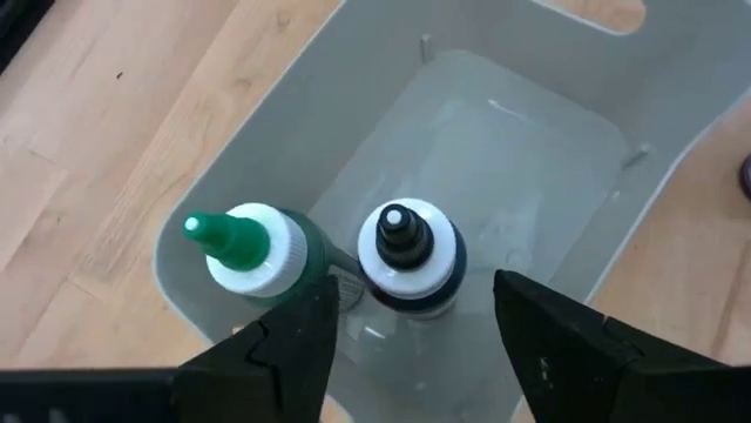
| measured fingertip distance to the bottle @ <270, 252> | 4.1 centimeters |
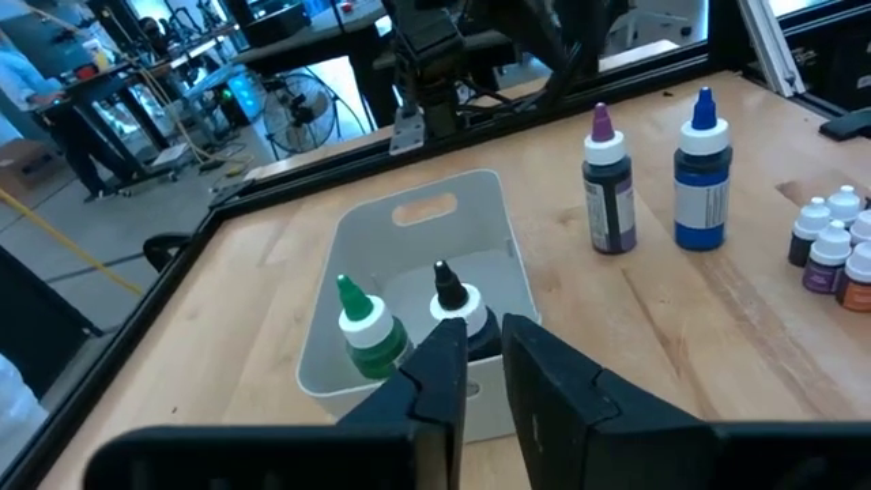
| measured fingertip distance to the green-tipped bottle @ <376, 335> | 13.3 centimeters |
